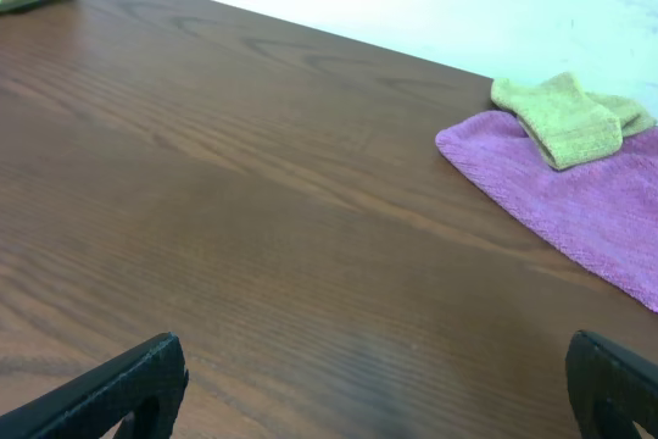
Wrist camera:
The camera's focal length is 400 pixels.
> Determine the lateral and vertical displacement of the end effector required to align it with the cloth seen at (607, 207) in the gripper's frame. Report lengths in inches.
right 8.9 in, then down 3.0 in
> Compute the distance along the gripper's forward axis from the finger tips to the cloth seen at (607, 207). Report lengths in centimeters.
27.6 cm
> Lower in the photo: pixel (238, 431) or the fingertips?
pixel (238, 431)
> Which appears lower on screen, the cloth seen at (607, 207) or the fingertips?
the fingertips
